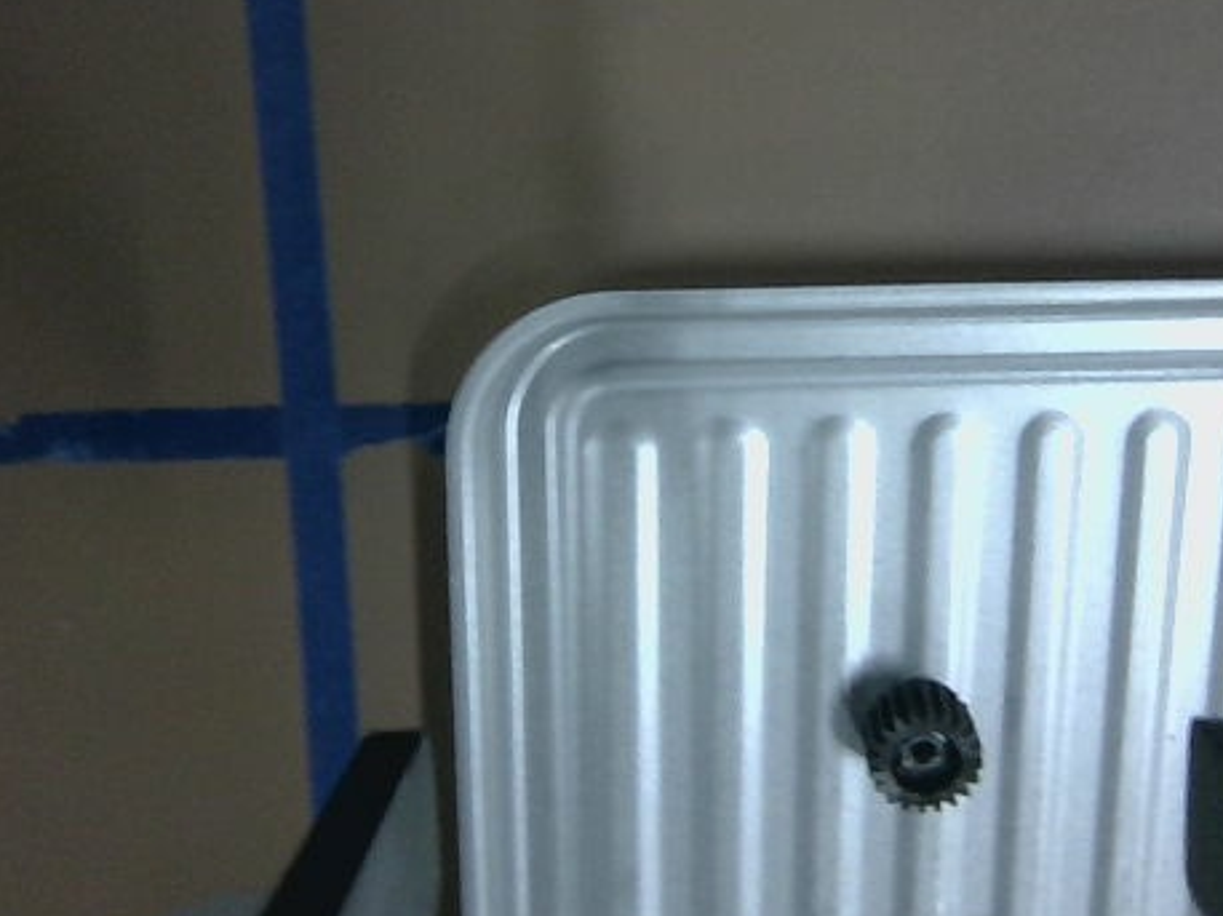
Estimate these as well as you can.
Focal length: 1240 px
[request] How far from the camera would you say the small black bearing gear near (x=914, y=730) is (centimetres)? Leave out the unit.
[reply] 23
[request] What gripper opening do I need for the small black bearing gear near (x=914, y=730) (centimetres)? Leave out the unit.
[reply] 2
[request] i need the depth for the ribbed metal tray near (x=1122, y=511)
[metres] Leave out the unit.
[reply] 0.24
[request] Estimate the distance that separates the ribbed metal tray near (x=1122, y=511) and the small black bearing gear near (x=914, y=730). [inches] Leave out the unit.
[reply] 2
